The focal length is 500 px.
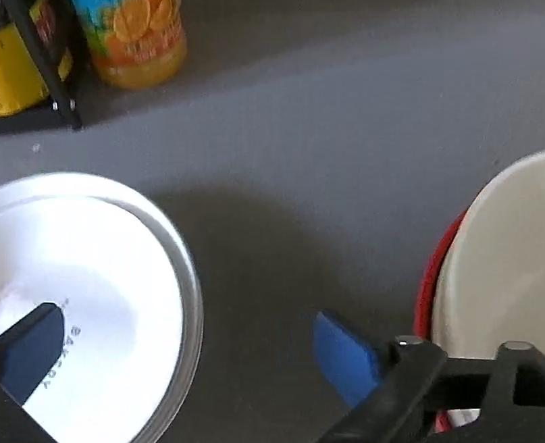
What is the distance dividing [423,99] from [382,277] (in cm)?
15.5

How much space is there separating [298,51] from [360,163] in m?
0.14

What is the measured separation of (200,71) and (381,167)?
0.582 ft

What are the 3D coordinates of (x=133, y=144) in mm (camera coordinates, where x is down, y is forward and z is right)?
(-58, 363, -104)

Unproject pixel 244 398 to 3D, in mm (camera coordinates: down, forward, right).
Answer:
(95, 257, -13)

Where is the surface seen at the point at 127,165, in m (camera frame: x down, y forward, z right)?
(-0.041, 0.352, -0.105)

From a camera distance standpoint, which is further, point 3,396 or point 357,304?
point 357,304

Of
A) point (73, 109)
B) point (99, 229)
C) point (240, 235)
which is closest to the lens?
point (99, 229)

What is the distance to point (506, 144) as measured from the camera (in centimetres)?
32.8

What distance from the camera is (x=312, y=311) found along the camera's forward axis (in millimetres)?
281

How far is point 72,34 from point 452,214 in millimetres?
319

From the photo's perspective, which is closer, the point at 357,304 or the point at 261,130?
the point at 357,304

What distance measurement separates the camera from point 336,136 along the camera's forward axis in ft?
1.17

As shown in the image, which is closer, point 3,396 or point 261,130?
point 3,396

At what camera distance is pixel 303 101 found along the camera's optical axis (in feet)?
1.25

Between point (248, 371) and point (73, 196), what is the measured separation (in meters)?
0.14

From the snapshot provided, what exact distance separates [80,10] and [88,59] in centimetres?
8.5

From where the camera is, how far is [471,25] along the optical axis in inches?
16.16

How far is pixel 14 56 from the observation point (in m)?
0.32

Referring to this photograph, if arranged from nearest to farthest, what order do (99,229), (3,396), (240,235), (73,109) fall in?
(3,396), (99,229), (240,235), (73,109)

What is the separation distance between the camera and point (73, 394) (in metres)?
0.25

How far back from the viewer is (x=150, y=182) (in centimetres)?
34.4

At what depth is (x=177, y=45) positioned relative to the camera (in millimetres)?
385
